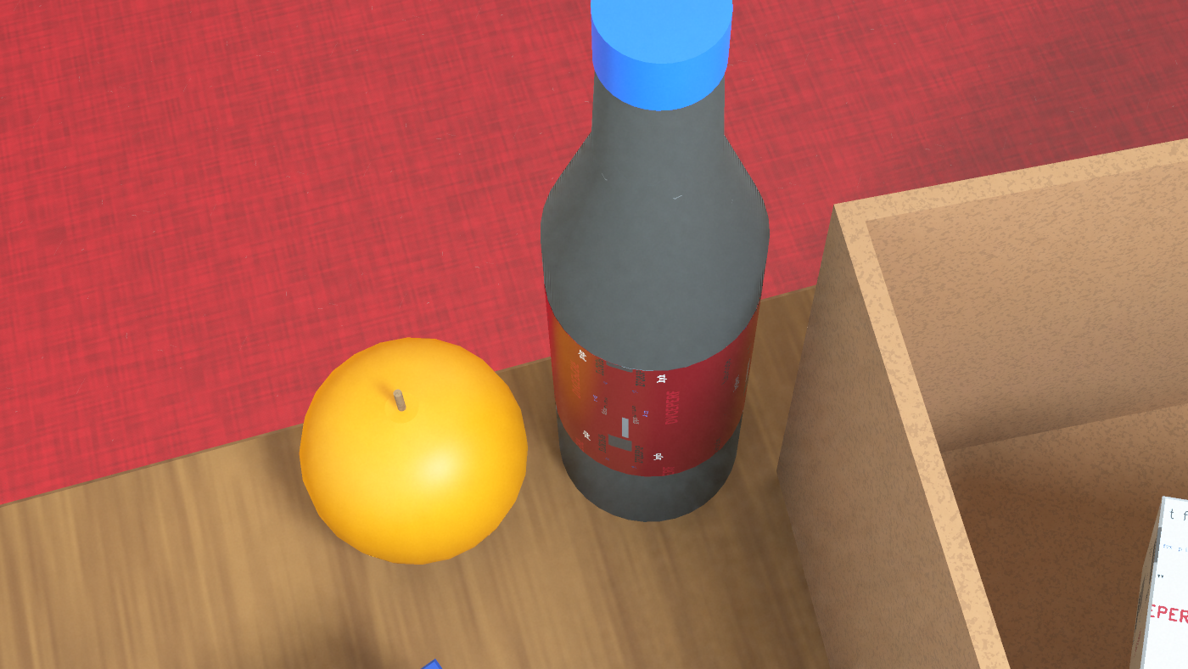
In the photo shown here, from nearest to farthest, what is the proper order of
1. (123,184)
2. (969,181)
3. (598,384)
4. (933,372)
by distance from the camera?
(969,181) < (598,384) < (933,372) < (123,184)

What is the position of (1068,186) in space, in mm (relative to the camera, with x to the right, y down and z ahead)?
(115, -36, 400)

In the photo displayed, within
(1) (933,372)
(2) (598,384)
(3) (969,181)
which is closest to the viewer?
(3) (969,181)

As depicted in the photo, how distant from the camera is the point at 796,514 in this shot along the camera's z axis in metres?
0.53

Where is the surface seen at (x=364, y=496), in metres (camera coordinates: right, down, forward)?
(-0.068, 0.048, 0.487)

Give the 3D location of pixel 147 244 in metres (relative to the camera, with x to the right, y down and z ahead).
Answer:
(-0.429, -0.086, 1.587)

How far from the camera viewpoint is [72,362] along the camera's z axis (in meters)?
1.53

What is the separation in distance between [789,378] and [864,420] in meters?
0.16

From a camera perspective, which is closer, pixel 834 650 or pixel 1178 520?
pixel 1178 520

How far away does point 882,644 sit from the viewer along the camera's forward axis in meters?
0.43

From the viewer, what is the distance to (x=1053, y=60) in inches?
65.56

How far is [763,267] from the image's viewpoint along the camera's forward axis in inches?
16.82

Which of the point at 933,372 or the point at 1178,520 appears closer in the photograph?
the point at 1178,520

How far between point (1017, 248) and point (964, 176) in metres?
1.22

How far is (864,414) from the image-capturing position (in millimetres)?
407

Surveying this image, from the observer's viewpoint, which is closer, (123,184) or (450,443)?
(450,443)

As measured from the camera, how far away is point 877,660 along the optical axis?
445 mm

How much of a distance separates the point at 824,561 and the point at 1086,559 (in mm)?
96

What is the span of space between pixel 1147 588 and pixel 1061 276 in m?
0.09

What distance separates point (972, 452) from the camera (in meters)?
0.55

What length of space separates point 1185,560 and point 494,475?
0.650 ft

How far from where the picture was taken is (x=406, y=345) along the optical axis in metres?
0.51

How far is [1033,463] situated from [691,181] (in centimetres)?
21.6
